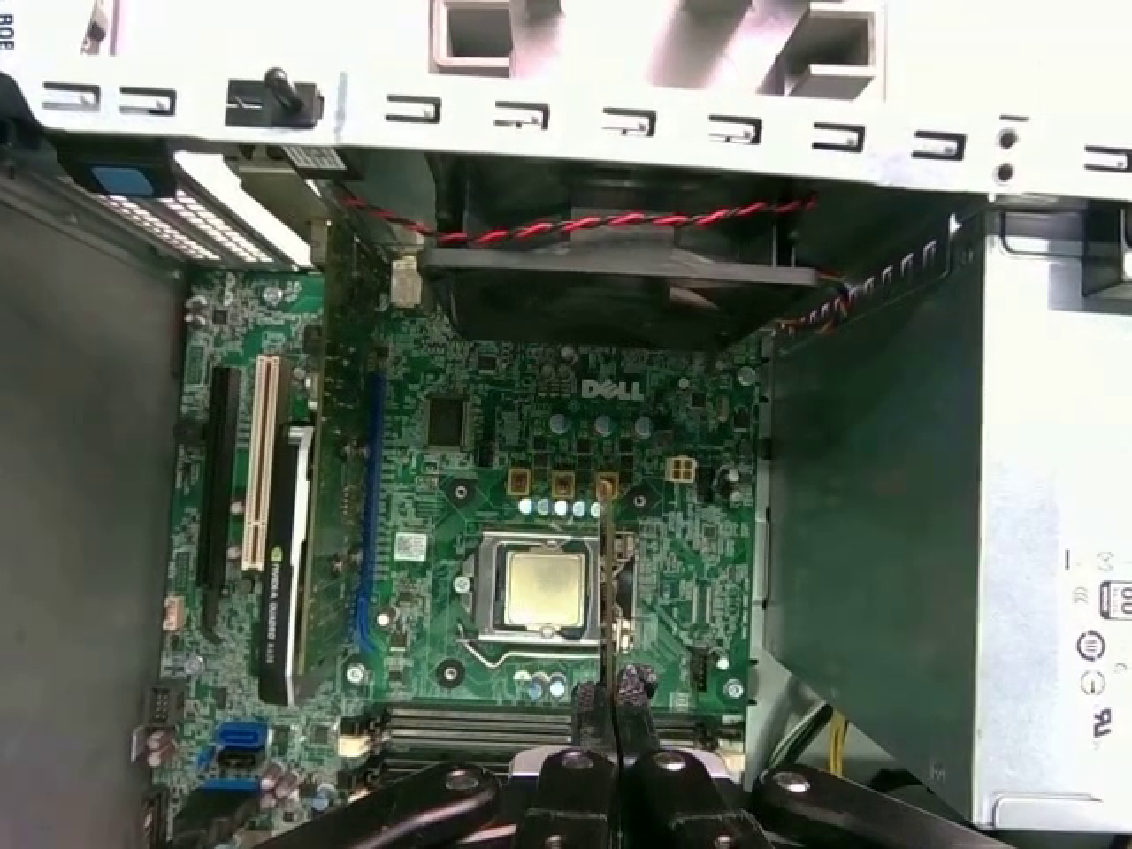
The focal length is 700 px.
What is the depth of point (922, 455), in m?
0.183
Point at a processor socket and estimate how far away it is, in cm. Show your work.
Position in the image: (536, 579)
Edge pixels: (529, 642), (534, 534)
Size in the image = √((534 − 529)² + (642 − 534)²) = 108 px
True size ≈ 4.4 cm
Distance = focal length × true size / size in the image = 700 × 4.4 / 108 = 28.5 cm
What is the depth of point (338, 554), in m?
0.246
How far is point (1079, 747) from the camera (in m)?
0.155
